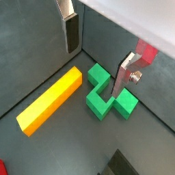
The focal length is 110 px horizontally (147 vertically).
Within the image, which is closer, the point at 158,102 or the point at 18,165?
the point at 18,165

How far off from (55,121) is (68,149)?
0.234 feet

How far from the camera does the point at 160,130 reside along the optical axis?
295 millimetres

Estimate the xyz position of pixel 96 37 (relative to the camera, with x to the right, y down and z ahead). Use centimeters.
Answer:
(3.9, -13.3, 37.1)

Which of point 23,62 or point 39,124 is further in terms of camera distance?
point 23,62

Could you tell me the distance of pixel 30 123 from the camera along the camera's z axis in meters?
0.266

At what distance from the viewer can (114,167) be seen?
0.790 ft

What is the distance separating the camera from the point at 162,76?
26.3cm

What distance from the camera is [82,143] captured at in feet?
0.916

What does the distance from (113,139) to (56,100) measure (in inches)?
6.93

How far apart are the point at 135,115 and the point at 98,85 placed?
0.126 meters

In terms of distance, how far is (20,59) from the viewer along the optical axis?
1.022 feet

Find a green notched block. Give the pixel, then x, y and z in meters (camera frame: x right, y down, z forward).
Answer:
[98, 104], at (0.037, 0.035, 0.296)

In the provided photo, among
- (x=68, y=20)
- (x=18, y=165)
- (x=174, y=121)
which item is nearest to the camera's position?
(x=68, y=20)

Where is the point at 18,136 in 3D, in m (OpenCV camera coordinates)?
(-0.182, 0.098, 0.287)

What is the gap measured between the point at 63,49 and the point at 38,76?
0.362ft

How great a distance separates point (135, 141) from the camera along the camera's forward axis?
281 mm

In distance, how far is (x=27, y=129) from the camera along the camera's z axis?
0.879 ft
